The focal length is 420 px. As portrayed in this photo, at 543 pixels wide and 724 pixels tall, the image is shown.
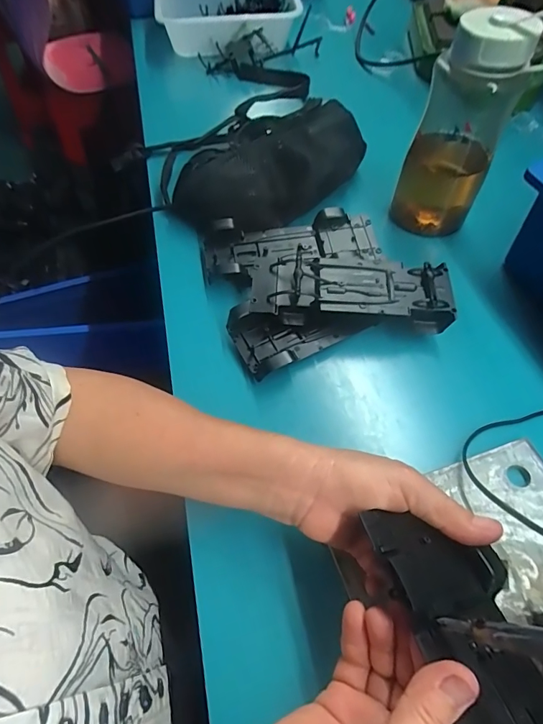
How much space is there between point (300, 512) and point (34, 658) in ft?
0.540

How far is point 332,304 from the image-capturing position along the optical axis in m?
0.412

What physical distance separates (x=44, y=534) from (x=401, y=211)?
0.511 metres

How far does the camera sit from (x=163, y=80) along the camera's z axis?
30.87 inches

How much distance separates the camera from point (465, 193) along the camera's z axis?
1.640 feet

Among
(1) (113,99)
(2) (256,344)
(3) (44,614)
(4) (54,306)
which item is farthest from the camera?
(1) (113,99)

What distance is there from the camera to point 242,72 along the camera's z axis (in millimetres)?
722

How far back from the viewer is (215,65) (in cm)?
75.7

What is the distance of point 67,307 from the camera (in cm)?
102.2

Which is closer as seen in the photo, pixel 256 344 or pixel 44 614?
pixel 44 614

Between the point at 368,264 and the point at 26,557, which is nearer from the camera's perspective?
the point at 26,557

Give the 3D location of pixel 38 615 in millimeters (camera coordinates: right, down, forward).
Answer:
(-109, 118, 190)

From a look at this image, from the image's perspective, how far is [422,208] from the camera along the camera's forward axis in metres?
0.529

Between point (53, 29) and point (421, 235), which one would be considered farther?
point (53, 29)

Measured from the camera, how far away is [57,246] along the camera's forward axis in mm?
1025

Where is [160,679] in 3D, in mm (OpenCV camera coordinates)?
(-89, 253, 328)

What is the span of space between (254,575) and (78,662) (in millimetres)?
147

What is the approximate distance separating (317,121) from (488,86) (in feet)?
0.745

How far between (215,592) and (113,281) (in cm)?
86.1

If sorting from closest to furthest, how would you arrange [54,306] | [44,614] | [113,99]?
1. [44,614]
2. [54,306]
3. [113,99]

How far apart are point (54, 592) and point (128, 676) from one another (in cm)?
10.9

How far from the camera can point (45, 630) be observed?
189 millimetres

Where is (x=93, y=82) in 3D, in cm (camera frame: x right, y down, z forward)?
(-54.1, -84.2, 125.9)
